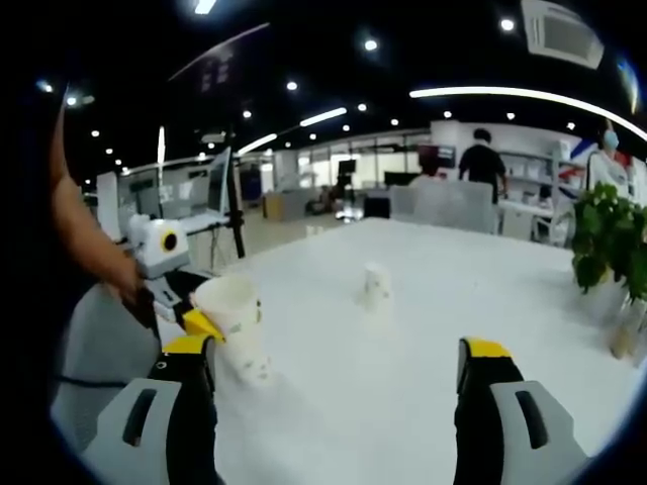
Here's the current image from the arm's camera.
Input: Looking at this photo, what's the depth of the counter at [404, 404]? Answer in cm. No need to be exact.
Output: 20 centimetres
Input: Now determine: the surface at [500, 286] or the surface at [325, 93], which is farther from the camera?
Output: the surface at [325, 93]
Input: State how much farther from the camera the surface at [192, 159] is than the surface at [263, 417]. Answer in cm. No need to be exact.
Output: 476 centimetres
